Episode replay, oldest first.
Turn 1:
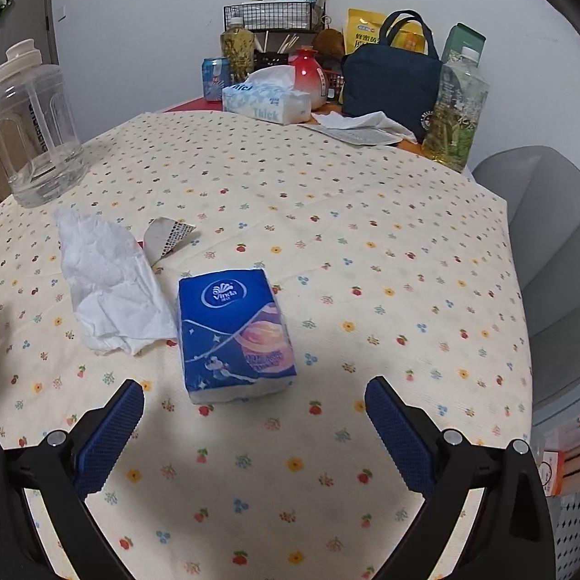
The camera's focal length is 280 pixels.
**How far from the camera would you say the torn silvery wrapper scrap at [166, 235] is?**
around 19.0 centimetres

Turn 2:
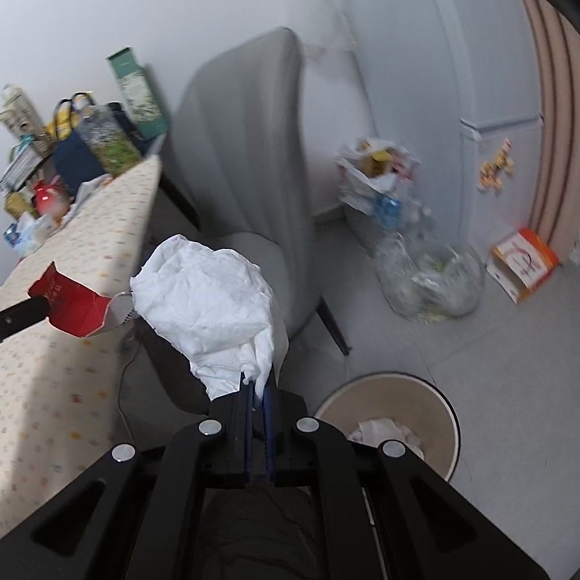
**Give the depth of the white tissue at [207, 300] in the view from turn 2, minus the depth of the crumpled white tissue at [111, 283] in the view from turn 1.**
-2.1 centimetres

